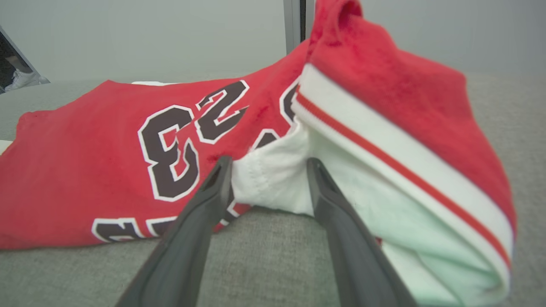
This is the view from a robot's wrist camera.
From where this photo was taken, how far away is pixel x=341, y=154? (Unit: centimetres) Estimated at 9.2 centimetres.
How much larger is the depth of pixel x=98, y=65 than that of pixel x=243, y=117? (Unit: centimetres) by 56.3 centimetres
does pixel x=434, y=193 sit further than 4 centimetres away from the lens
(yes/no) Yes
